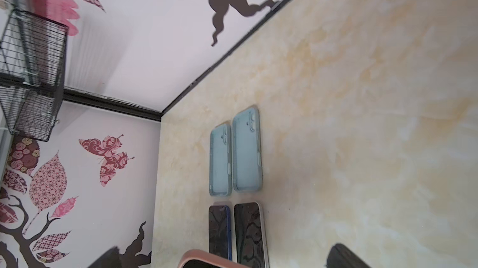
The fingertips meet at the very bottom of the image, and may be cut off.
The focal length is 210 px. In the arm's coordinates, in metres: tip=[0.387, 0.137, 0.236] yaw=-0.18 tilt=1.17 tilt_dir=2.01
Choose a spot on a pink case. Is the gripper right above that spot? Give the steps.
Pink case: pixel (193, 255)
Spot straight below the gripper: (398, 238)
Offset right in the picture ≈ -0.092 m
Offset up in the picture ≈ -0.009 m
Picture right, in the arm's axes = (cos(yaw), sin(yaw)) = (cos(-0.18), sin(-0.18)) = (0.984, -0.179)
Picture up, in the arm's axes = (-sin(yaw), cos(yaw)) = (0.179, 0.984)
Move = offset right · picture right + offset up · picture up = -0.092 · (0.984, -0.179) + (-0.009) · (0.179, 0.984) = (-0.092, 0.008) m
New position = tip + move = (0.387, 0.137) + (-0.092, 0.008) = (0.295, 0.145) m
Length of the move = √((-0.092)² + 0.008²) = 0.092 m
Lined up (within 0.02 m)? 0.092 ≥ 0.02, so no
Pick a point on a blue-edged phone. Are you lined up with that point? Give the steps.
Blue-edged phone: pixel (220, 233)
Spot straight below the gripper: (398, 238)
Offset right in the picture ≈ -0.300 m
Offset up in the picture ≈ 0.001 m
Picture right, in the arm's axes = (cos(yaw), sin(yaw)) = (cos(-0.18), sin(-0.18)) = (0.984, -0.179)
Picture up, in the arm's axes = (-sin(yaw), cos(yaw)) = (0.179, 0.984)
Move = offset right · picture right + offset up · picture up = -0.300 · (0.984, -0.179) + 0.001 · (0.179, 0.984) = (-0.295, 0.055) m
New position = tip + move = (0.387, 0.137) + (-0.295, 0.055) = (0.092, 0.192) m
Length of the move = √((-0.295)² + 0.055²) = 0.300 m
Lined up (within 0.02 m)? 0.300 ≥ 0.02, so no
